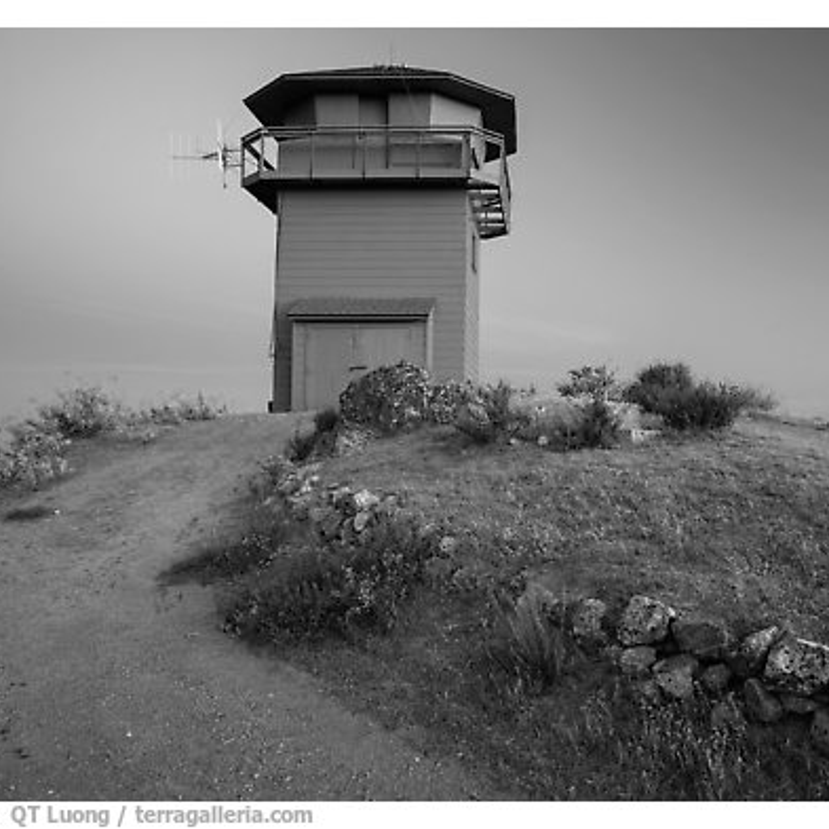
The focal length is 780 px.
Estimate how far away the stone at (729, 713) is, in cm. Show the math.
Edges: (731, 694), (731, 730)
Physical size ≈ 27.1 cm
Size in the image = 730 - 694 = 36 px
Distance from the camera = focal length × physical size / size in the image = 780 × 27.1 / 36 = 587.2 cm
